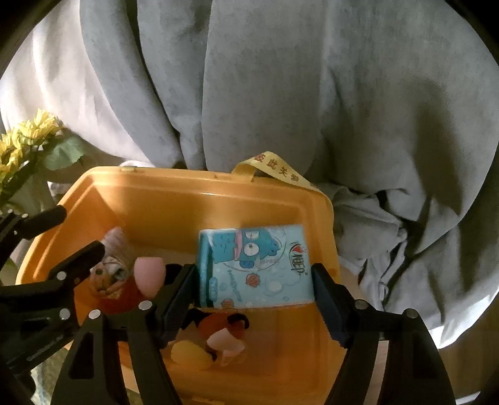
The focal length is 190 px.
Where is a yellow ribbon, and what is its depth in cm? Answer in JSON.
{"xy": [274, 167], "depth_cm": 16.5}
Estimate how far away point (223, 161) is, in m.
0.225
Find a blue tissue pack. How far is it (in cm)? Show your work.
Location: (259, 268)
Edges: (198, 271), (310, 264)
Apparent size = √((310 - 198)² + (271 - 264)²) = 112 px
True size ≈ 6.4 cm
Depth = focal length × true size / apparent size = 190 × 6.4 / 112 = 10.9 cm
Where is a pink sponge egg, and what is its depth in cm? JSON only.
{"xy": [150, 274], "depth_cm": 17.6}
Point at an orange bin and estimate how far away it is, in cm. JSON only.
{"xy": [175, 199], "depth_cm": 19.6}
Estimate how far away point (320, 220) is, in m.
0.159
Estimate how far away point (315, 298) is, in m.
0.095
